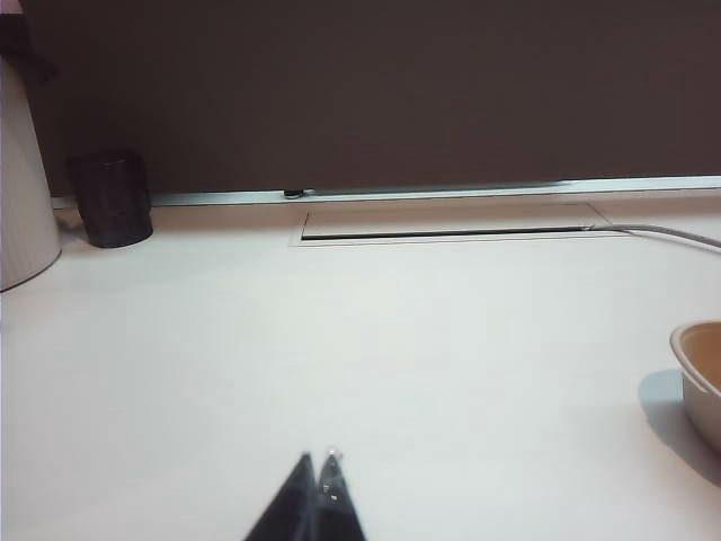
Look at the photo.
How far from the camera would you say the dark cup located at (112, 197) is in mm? 580 mm
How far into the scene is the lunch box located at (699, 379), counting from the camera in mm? 284 mm
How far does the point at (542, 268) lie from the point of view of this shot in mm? 525 mm
